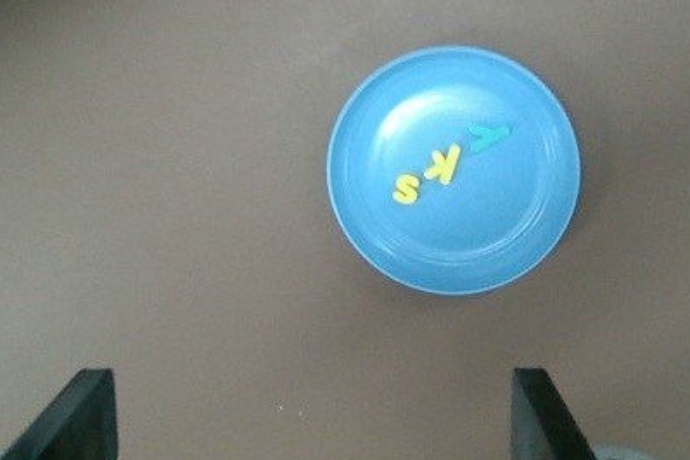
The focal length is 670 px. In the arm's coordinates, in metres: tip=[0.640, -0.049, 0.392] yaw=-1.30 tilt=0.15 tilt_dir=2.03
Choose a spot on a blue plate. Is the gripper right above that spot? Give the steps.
Blue plate: pixel (453, 149)
Spot straight below the gripper: (418, 151)
Error right in the picture ≈ 0.028 m
Error up in the picture ≈ 0.001 m
Picture right, in the arm's axes = (cos(yaw), sin(yaw)) = (cos(-1.30), sin(-1.30)) = (0.267, -0.964)
Picture up, in the arm's axes = (-sin(yaw), cos(yaw)) = (0.964, 0.267)
Move = error right × picture right + error up × picture up = 0.028 × (0.267, -0.964) + 0.001 × (0.964, 0.267) = (0.008, -0.027) m
New position = tip + move = (0.640, -0.049) + (0.008, -0.027) = (0.648, -0.076) m
Distance to move = √(0.008² + (-0.027)²) = 0.028 m
Lined up (within 0.02 m)? 0.028 ≥ 0.02, so no
